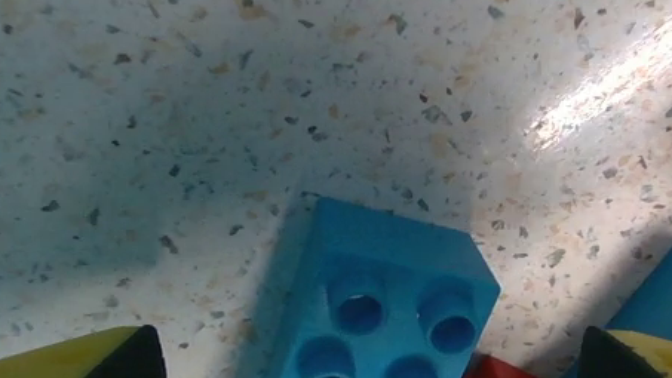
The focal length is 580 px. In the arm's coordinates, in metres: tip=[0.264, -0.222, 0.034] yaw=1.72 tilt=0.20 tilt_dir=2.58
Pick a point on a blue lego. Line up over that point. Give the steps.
Blue lego: pixel (395, 294)
Where the gripper would land: (367, 341)
Error right in the picture ≈ 0.004 m
Error up in the picture ≈ 0.009 m
Picture right, in the arm's axes = (cos(yaw), sin(yaw)) = (cos(1.72), sin(1.72)) = (-0.149, 0.989)
Picture up, in the arm's axes = (-sin(yaw), cos(yaw)) = (-0.989, -0.149)
Move = error right × picture right + error up × picture up = 0.004 × (-0.149, 0.989) + 0.009 × (-0.989, -0.149) = (-0.009, 0.003) m
Goal = tip + move = (0.264, -0.222) + (-0.009, 0.003) = (0.255, -0.219) m
Distance to move = √((-0.009)² + 0.003²) = 0.009 m
Lined up before moving (within 0.02 m)? 0.009 < 0.02, so yes
